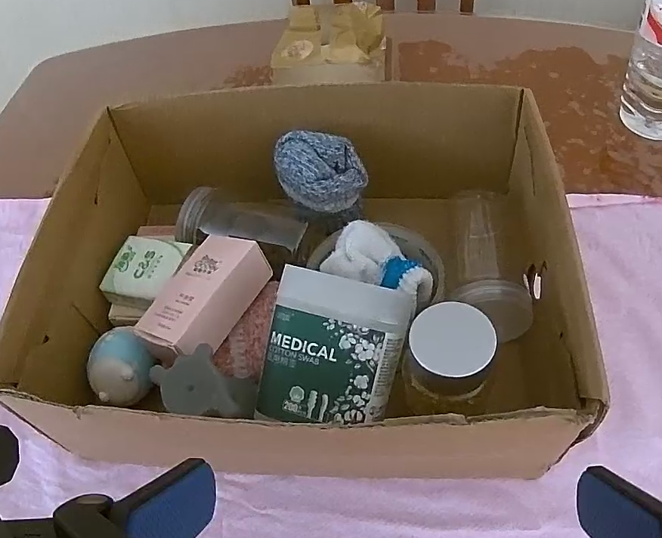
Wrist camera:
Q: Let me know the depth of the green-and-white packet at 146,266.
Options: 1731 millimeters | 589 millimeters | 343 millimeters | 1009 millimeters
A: 343 millimeters
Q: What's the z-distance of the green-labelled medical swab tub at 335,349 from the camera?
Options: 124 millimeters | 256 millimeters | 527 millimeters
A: 256 millimeters
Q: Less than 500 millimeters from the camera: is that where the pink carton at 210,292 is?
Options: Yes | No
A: Yes
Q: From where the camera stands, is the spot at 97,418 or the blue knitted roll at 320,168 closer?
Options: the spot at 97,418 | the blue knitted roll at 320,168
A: the spot at 97,418
